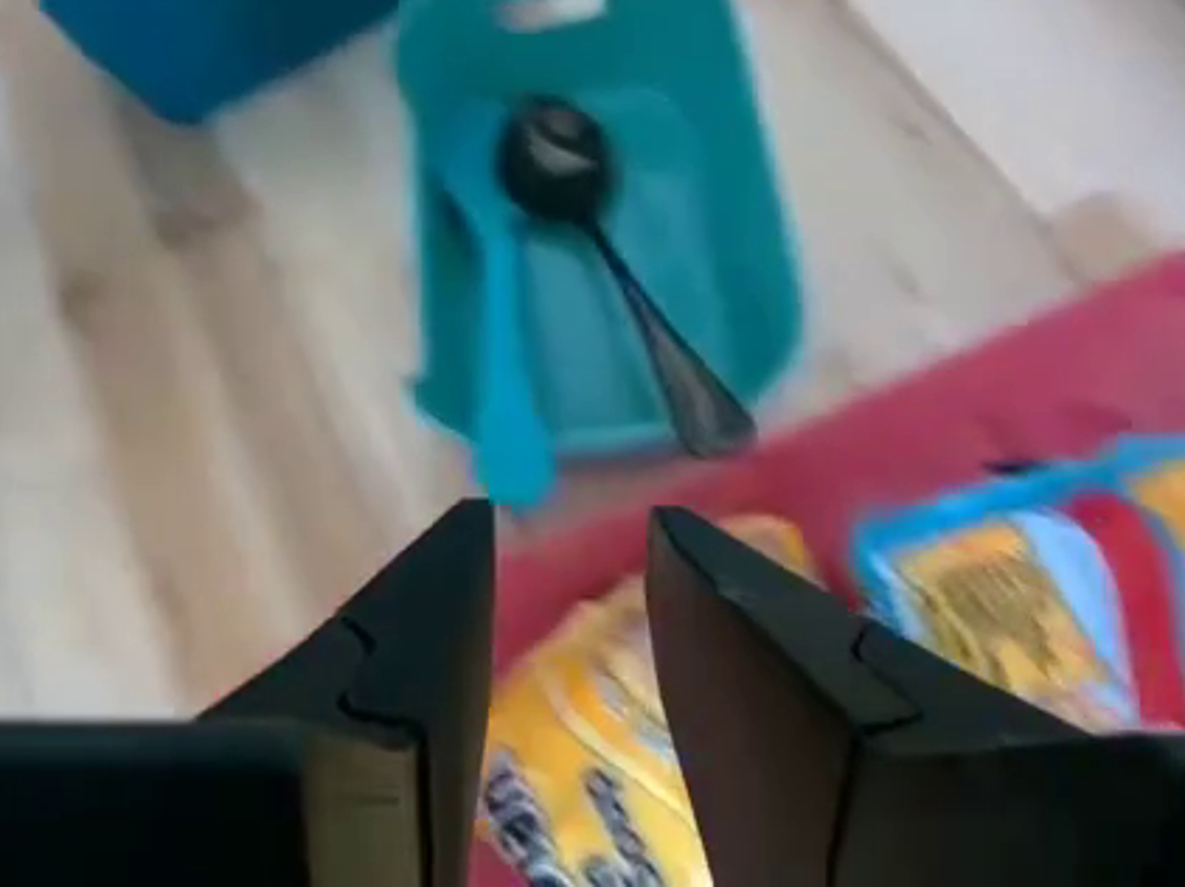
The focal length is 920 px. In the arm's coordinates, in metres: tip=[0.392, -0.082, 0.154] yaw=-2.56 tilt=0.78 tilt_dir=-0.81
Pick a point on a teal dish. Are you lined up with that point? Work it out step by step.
Teal dish: at (602, 189)
Spot straight below the gripper: (620, 660)
Offset right in the image ≈ 0.001 m
Offset up in the image ≈ 0.149 m
Image right, in the arm's axes = (cos(yaw), sin(yaw)) = (cos(-2.56), sin(-2.56)) = (-0.836, -0.549)
Image up, in the arm's axes = (-sin(yaw), cos(yaw)) = (0.549, -0.836)
Move = offset right * image right + offset up * image up = 0.001 * (-0.836, -0.549) + 0.149 * (0.549, -0.836) = (0.081, -0.125) m
Goal = tip + move = (0.392, -0.082) + (0.081, -0.125) = (0.473, -0.207) m
Distance to move = sqrt(0.081^2 + (-0.125)^2) = 0.149 m
Lined up (within 0.02 m)? 0.149 >= 0.02, so no
